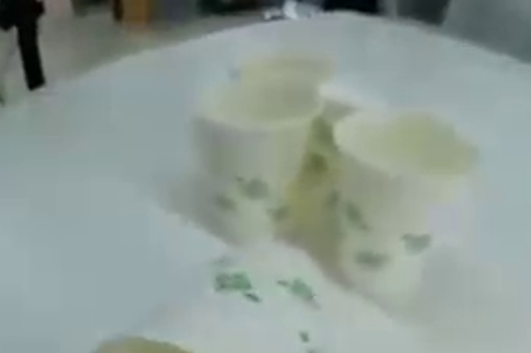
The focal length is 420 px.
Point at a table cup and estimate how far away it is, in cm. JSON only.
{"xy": [406, 165], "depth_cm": 18.1}
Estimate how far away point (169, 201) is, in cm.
28.5
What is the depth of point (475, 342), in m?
0.202
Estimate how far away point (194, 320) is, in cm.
10.4
